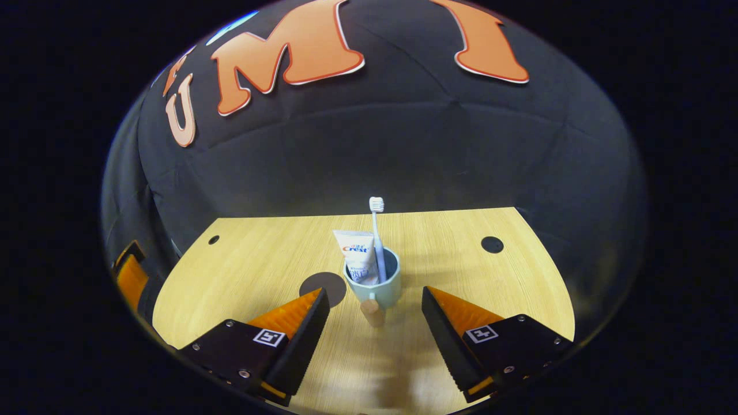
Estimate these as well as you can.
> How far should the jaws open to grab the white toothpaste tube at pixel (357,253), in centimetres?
About 3.5 cm
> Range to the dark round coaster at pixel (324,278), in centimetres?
About 34.5 cm
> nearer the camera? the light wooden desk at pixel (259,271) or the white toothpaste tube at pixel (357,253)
The white toothpaste tube
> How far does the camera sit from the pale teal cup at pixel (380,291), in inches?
About 8.7 in
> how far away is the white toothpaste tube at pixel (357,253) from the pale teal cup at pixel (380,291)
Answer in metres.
About 0.076 m
